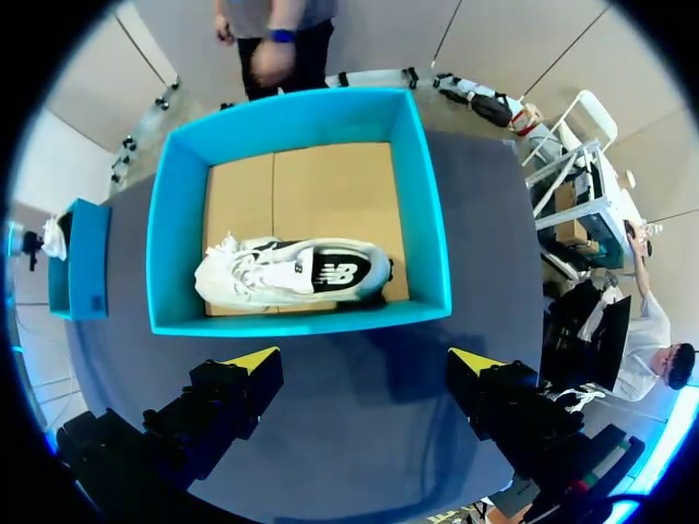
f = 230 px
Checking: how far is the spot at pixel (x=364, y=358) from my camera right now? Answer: about 35.2 centimeters
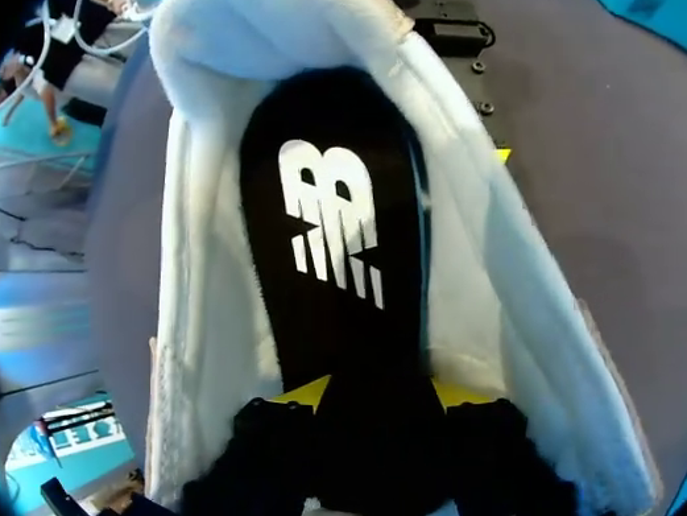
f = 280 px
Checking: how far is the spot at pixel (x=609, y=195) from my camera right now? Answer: about 9.8 centimeters
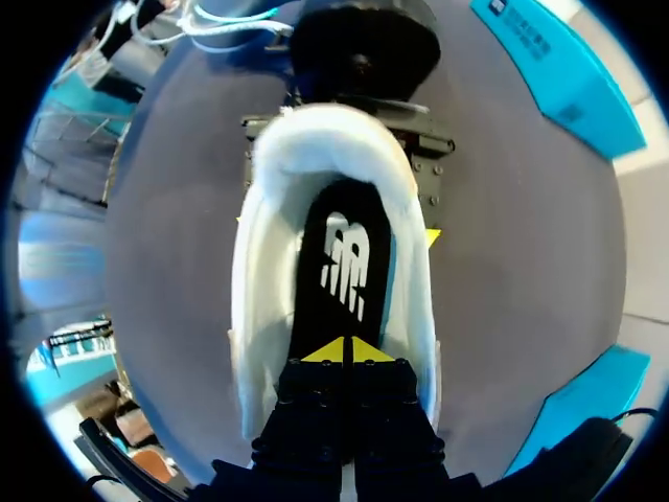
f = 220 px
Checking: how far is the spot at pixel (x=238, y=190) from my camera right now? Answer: about 17.0 centimeters
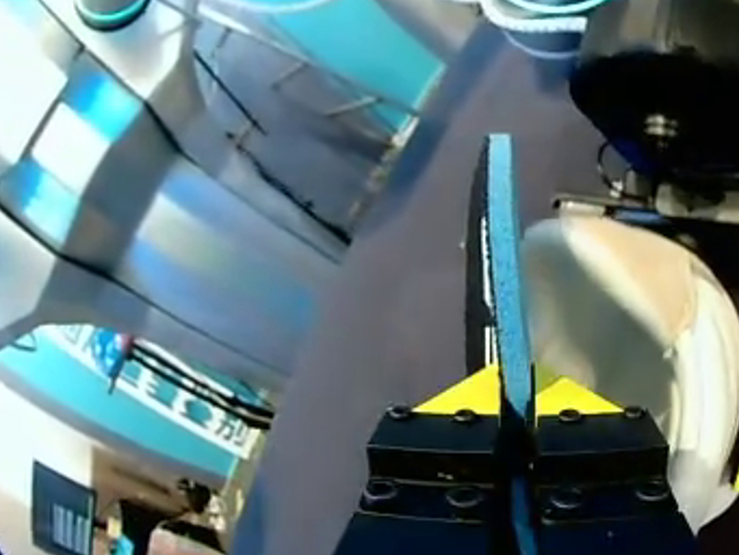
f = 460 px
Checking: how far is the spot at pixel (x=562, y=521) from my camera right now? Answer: about 6.5 centimeters
